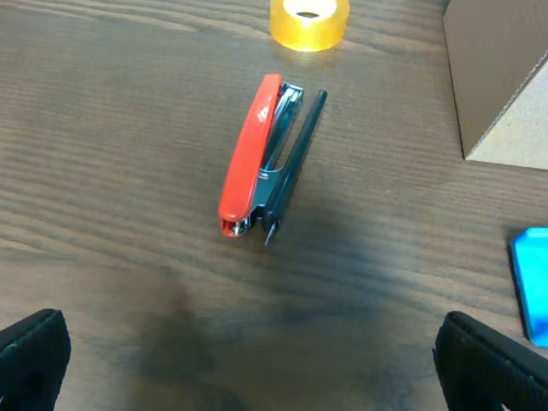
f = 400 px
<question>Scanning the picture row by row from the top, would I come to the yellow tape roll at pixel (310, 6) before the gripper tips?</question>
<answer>Yes.</answer>
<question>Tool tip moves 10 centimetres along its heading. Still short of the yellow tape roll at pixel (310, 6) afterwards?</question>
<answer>Yes</answer>
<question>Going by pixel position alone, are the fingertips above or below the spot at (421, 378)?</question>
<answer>In the frame, the fingertips are above the spot at (421, 378).</answer>
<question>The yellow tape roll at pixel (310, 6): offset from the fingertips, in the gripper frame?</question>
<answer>The TCP reaches the yellow tape roll at pixel (310, 6) after a tool-frame translation of 4.3 centimetres to the right, 6.7 centimetres up and 24.0 centimetres forward.</answer>
